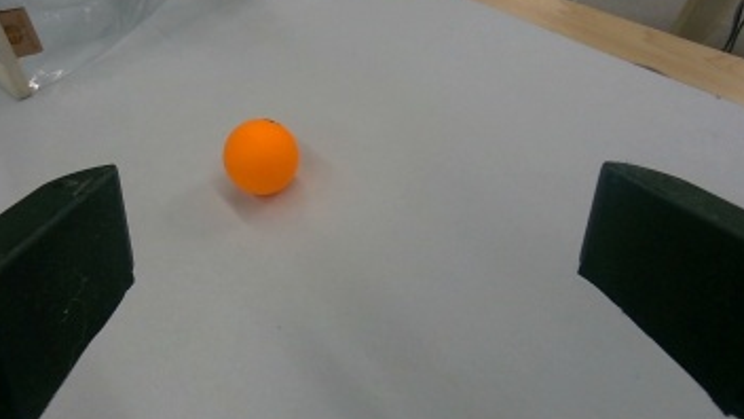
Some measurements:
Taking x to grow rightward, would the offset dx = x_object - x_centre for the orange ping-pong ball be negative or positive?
negative
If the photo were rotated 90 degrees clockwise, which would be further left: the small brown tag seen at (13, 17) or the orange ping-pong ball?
the orange ping-pong ball
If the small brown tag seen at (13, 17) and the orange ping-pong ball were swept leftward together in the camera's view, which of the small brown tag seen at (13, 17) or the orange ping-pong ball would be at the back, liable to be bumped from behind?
the orange ping-pong ball
